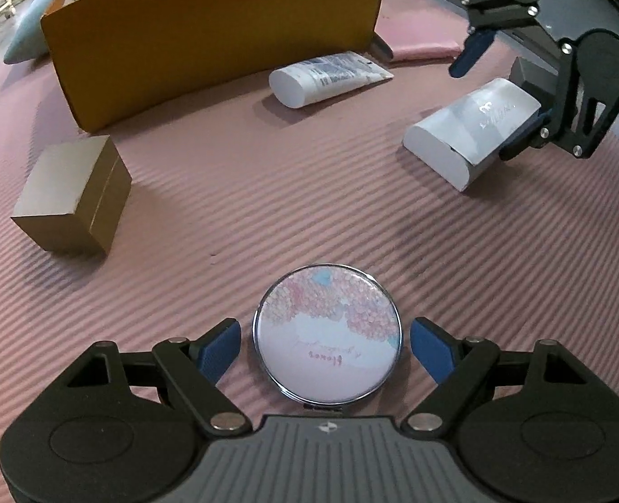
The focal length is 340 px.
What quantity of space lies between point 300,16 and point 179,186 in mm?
177

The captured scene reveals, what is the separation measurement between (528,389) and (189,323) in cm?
14.8

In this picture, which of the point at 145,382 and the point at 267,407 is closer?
the point at 145,382

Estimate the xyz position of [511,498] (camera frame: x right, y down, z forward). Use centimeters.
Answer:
(3.1, 4.0, 3.6)

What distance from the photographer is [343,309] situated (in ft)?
0.518

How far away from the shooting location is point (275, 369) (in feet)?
0.466

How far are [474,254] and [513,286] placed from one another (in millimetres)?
34

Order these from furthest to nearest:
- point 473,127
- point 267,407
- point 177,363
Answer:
1. point 473,127
2. point 267,407
3. point 177,363

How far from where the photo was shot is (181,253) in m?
0.177

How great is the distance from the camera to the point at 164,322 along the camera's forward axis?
158mm

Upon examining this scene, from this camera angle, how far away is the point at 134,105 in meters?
0.222

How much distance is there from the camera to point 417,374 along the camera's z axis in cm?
15.4

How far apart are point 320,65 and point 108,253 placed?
0.666 feet

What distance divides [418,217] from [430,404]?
15.1 cm

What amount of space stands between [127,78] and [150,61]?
21 millimetres

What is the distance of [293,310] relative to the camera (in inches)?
6.16

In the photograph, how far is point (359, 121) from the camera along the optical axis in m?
0.237

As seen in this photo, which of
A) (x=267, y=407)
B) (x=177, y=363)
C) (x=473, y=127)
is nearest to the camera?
(x=177, y=363)

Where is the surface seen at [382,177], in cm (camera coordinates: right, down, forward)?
(4.7, -4.9, 21.3)

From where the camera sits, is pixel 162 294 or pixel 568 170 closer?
pixel 162 294

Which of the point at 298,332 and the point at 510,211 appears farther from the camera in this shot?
the point at 510,211

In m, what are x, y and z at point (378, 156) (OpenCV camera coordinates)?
(0.047, -0.065, 0.222)

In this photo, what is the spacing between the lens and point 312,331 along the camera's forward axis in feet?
0.499
